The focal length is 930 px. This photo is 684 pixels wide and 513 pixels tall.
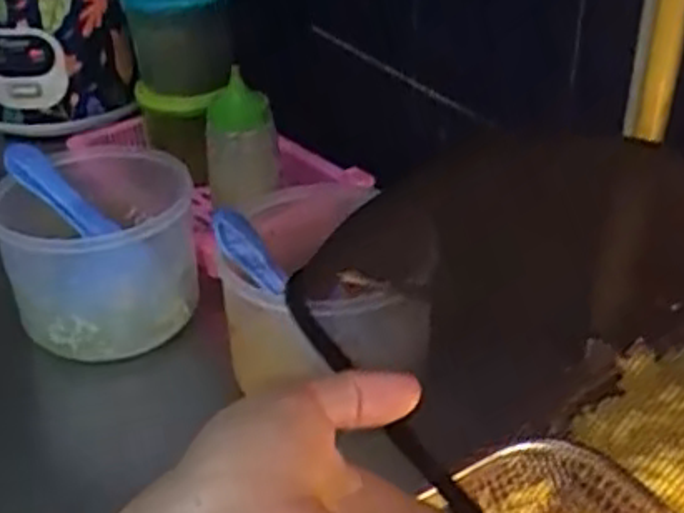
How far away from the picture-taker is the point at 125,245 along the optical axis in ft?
2.337

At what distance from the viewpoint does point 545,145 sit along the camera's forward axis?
557 millimetres

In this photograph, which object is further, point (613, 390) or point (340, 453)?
point (613, 390)

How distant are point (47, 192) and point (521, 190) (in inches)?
17.28

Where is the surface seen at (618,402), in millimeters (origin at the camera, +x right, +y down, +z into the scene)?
(180, 95, 611)

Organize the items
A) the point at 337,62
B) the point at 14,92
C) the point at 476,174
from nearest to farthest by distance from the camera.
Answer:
the point at 476,174 < the point at 337,62 < the point at 14,92

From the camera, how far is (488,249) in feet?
2.004

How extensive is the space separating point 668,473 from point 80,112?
2.681ft

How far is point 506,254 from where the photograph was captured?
624 mm

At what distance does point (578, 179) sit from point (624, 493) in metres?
0.197

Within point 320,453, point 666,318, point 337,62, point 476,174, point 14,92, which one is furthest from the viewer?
point 14,92

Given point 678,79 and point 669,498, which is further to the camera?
point 678,79

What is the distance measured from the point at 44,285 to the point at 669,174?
0.483 m

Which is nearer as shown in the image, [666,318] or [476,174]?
[476,174]

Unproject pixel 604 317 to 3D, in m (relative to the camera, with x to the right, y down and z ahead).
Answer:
(0.201, 0.046, 0.716)

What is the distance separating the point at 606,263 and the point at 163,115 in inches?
19.42

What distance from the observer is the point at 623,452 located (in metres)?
0.565

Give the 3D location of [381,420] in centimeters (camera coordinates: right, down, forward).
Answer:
(1.4, 5.6, 31.7)

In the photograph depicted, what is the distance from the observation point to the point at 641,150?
2.020ft

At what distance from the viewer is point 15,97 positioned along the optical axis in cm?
111.0

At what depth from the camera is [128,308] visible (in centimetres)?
78.2

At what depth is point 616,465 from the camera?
0.558m

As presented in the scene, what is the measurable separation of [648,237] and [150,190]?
44.2cm
